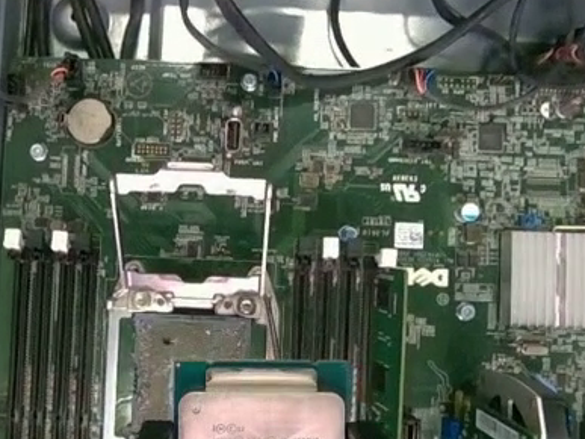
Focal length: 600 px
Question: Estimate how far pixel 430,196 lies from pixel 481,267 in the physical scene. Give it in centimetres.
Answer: As the crow flies, pixel 481,267 to pixel 430,196 is 3.9 cm.

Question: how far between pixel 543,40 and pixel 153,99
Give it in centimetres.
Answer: In the real scene, pixel 543,40 and pixel 153,99 are separated by 17.8 cm, point to point.

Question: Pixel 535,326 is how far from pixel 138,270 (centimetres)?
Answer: The actual distance between pixel 138,270 and pixel 535,326 is close to 17.3 cm.

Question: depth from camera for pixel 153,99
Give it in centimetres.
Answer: Seen from the camera, pixel 153,99 lies at a depth of 26.7 cm.

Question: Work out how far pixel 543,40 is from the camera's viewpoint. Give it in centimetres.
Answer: The camera depth at pixel 543,40 is 28.1 cm.

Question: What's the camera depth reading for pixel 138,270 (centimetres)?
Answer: The distance between the lens and pixel 138,270 is 26.3 cm.

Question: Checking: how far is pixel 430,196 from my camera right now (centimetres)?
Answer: Pixel 430,196 has a depth from the camera of 27.7 cm.

